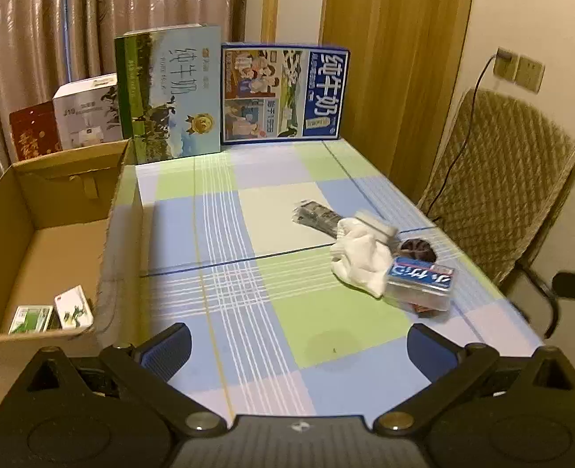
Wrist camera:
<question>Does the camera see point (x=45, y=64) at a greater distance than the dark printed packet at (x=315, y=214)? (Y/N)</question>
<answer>Y</answer>
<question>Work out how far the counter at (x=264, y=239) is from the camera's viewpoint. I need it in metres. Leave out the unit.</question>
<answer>0.474</answer>
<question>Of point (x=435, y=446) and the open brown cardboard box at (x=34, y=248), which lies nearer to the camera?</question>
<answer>point (x=435, y=446)</answer>
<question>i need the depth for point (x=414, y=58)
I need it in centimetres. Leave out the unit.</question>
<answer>81.8</answer>
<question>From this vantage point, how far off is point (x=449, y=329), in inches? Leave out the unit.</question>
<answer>14.0</answer>
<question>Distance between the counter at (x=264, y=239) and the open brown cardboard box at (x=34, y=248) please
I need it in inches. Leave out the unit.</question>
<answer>14.8</answer>
